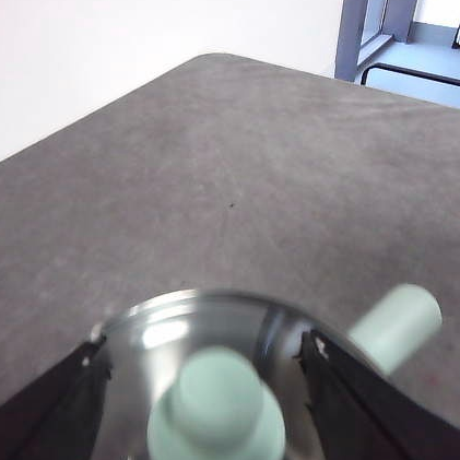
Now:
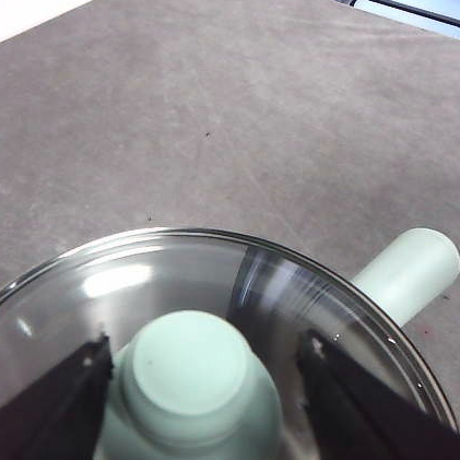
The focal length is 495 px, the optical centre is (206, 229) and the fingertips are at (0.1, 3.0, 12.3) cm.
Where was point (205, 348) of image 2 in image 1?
[229, 377]
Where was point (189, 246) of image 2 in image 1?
[218, 306]
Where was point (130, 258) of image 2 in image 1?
[173, 317]
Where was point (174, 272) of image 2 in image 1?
[207, 327]
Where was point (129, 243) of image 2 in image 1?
[167, 304]
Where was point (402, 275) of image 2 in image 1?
[390, 327]
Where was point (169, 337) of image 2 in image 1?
[205, 369]
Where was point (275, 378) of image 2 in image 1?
[283, 408]
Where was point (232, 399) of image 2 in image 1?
[249, 413]
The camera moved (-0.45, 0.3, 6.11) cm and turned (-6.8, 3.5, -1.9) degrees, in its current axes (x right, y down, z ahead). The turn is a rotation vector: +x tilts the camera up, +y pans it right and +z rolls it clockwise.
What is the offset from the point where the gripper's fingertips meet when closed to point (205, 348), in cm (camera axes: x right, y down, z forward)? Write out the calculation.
In image 1: (229, 377)
Lens distortion: small
With the camera's turn undone = (229, 377) rotated by (6.8, -3.5, 1.9) degrees = (195, 315)
Parallax in y = 315 − 348 = -33 px
Pixels from centre = 315 − 229 = 86 px
Depth = (focal length × move down − pixels from centre × move ahead) / parallax = (495 × 0.3 − 86 × 6.11) / (-33) = (148.5 − 525.46) / (-33) = -376.96 / (-33) = 11.4 cm
Right of the camera = (x − centre x) × depth / focal length = (205 − 206) × 11.4 / 495 = 0.0 cm
Down from the camera = (y − centre y) × depth / focal length = (348 − 229) × 11.4 / 495 = 2.7 cm
Offset = (right, down, depth) − fingertips = (0.0, 2.7, 11.4) − (0.1, 3.0, 12.3) = (-0.1, -0.3, -0.9) cm
If I closed now, would that point be between the fingertips? yes
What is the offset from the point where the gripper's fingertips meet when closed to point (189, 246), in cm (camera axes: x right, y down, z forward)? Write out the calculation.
In image 1: (218, 306)
Lens distortion: small
With the camera's turn undone = (218, 306) rotated by (6.8, -3.5, 1.9) degrees = (186, 247)
Parallax in x = 186 − 189 = -3 px, too small to triangulate
Depth by eye ≈ 19.5 cm
Right of the camera = (x − centre x) × depth / focal length = (189 − 206) × 19.5 / 495 = -0.7 cm
Down from the camera = (y − centre y) × depth / focal length = (246 − 229) × 19.5 / 495 = 0.7 cm
Offset = (right, down, depth) − fingertips = (-0.7, 0.7, 19.5) − (0.1, 3.0, 12.3) = (-0.8, -2.3, 7.2) cm
If I closed now, would that point be between the fingertips? no
